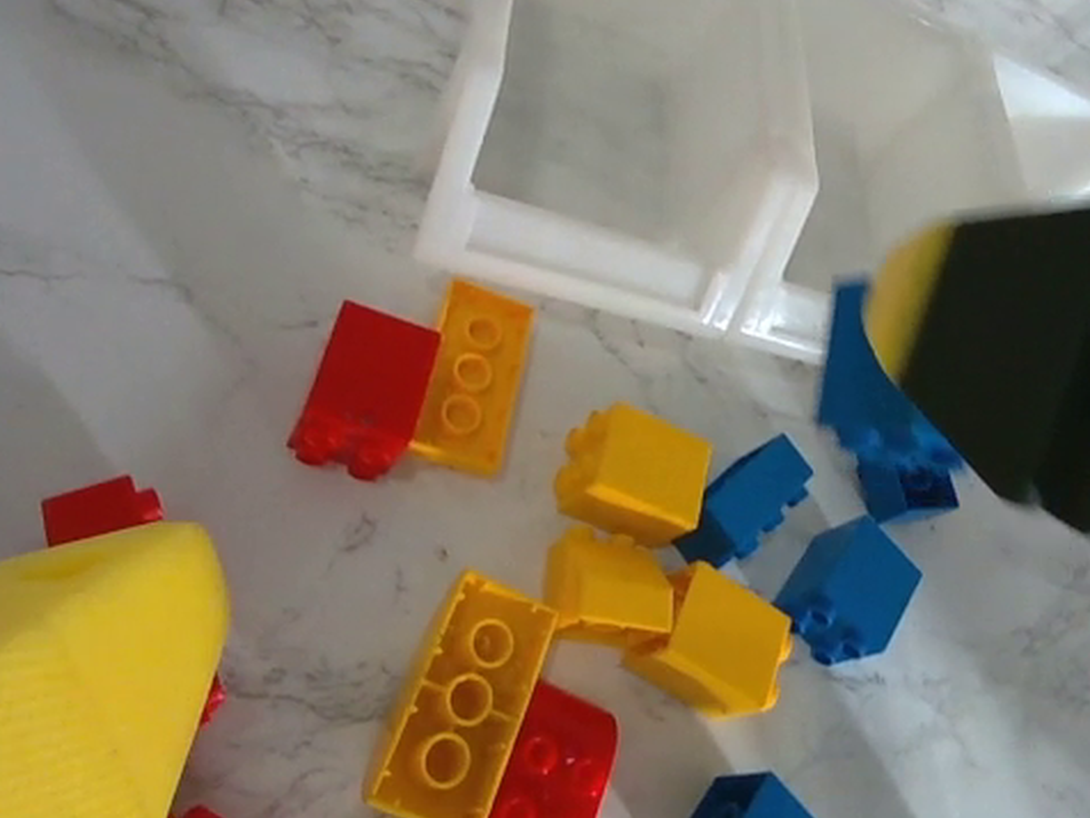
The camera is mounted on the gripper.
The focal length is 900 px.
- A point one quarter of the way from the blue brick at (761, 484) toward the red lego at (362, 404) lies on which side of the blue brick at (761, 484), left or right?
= left
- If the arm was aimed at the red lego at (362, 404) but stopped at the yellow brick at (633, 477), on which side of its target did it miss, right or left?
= right
